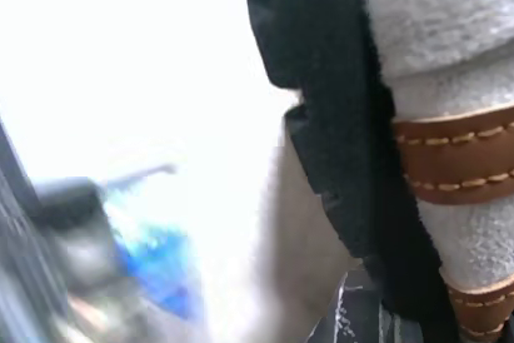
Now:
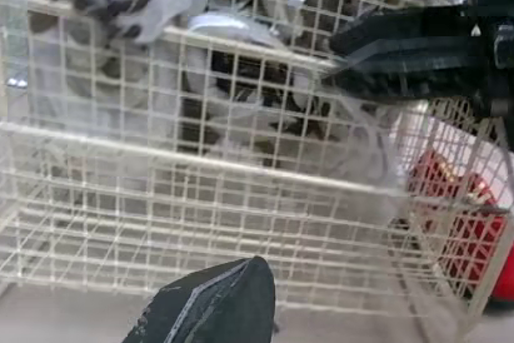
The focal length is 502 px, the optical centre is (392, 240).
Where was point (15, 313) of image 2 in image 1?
out of view
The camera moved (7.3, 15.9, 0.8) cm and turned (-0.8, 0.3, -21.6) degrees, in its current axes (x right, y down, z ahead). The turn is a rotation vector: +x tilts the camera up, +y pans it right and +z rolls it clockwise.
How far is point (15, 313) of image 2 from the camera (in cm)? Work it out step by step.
Same point in image 1: out of view, so can't triangulate
Depth ≈ 23.4 cm
